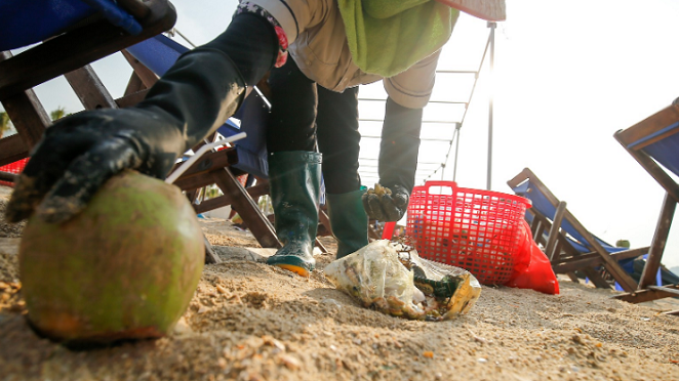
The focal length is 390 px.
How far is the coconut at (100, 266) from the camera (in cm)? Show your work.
Edge pixels: (18, 255), (205, 255)
Real span ≈ 26.2 cm
Span in the image = 205 - 18 = 187 px
Distance = focal length × real span / span in the image = 390 × 26.2 / 187 = 54.6 cm
